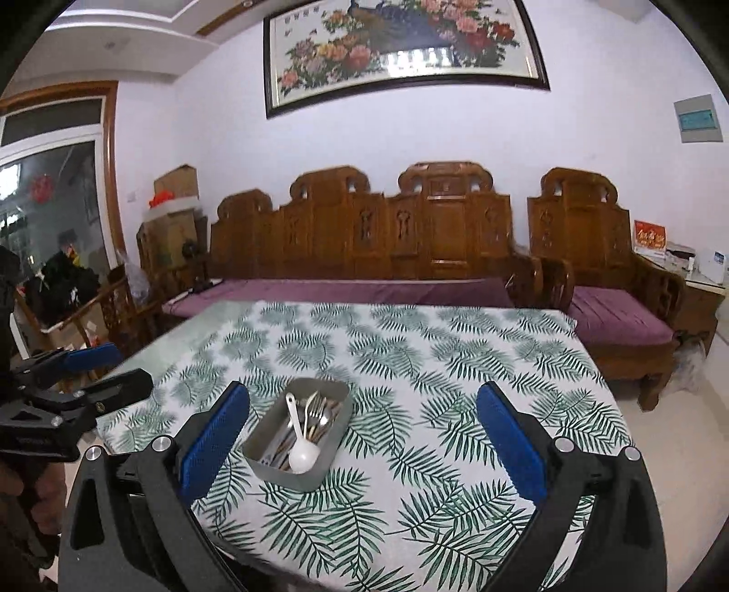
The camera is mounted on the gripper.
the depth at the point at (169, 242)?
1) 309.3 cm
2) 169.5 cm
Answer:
2
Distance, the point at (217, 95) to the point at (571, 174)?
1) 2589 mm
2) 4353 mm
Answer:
1
